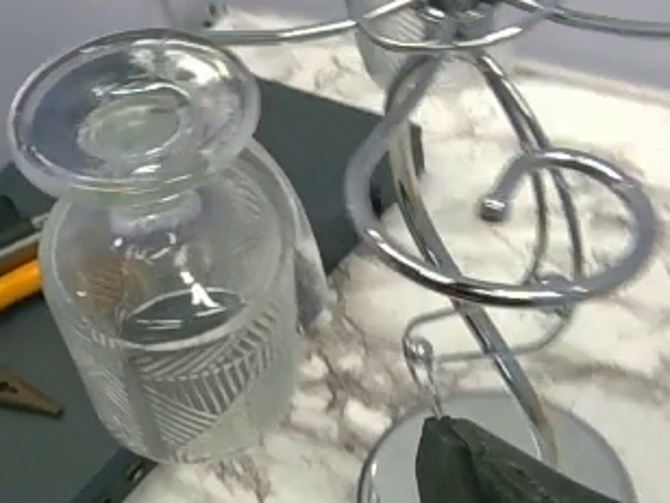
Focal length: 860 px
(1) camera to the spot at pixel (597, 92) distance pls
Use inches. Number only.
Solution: 27.5
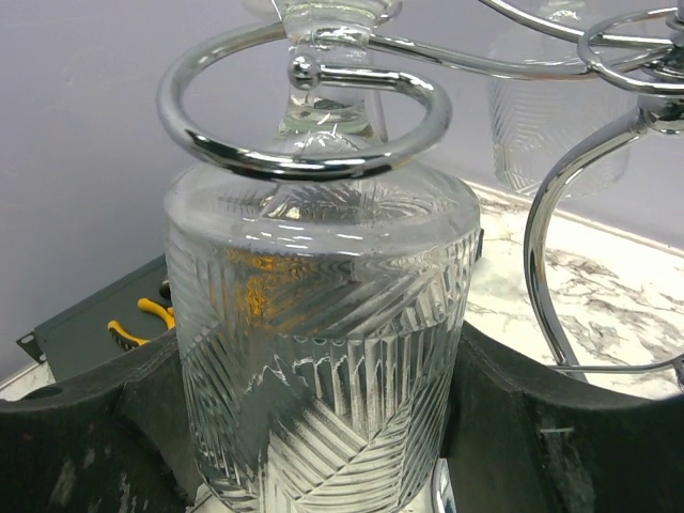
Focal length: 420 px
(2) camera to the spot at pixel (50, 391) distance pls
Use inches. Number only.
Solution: 3.0
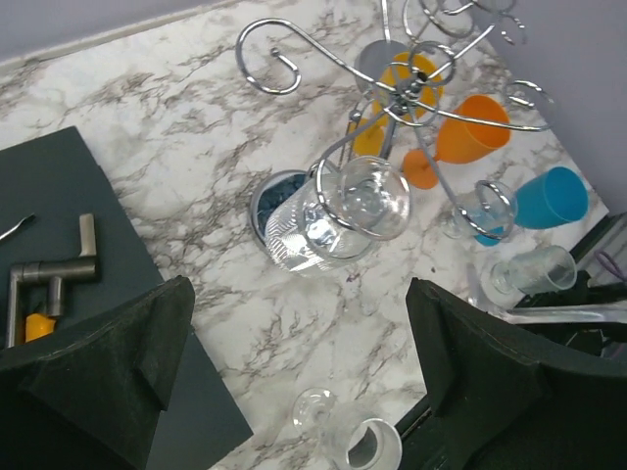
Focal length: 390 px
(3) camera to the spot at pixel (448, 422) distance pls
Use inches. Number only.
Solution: 4.4
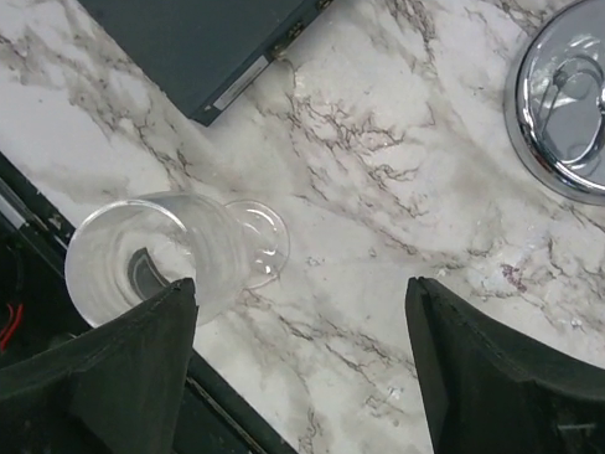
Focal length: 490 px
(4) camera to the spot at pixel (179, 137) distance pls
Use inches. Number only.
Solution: 15.0
